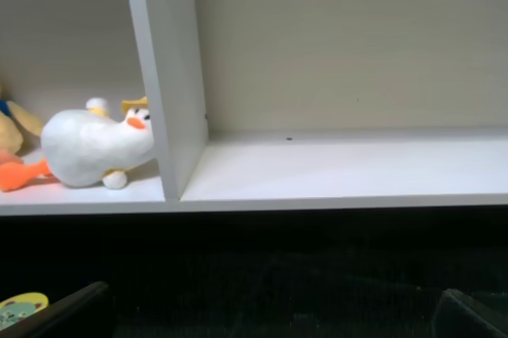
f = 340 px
Prompt: How far does the hand need to go straight ahead to be even with the rattle drum? (in inches)
Response: About 5.3 in, forward only.

Prompt: How far is the rattle drum displaced sideways from the gripper fingers? (in inches)
Response: Close to 9.6 in left.

